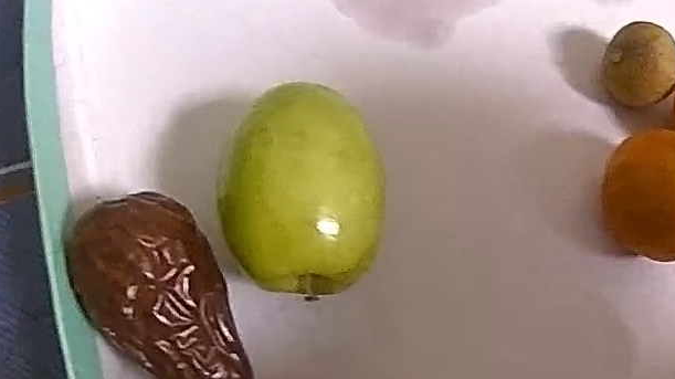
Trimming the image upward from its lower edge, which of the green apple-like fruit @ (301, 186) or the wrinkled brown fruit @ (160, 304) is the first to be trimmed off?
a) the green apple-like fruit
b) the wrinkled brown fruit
b)
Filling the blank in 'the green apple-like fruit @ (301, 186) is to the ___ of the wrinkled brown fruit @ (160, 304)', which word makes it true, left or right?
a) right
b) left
a)
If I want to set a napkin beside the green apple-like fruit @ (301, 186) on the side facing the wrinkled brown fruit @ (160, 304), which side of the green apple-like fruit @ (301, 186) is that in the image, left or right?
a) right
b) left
b)
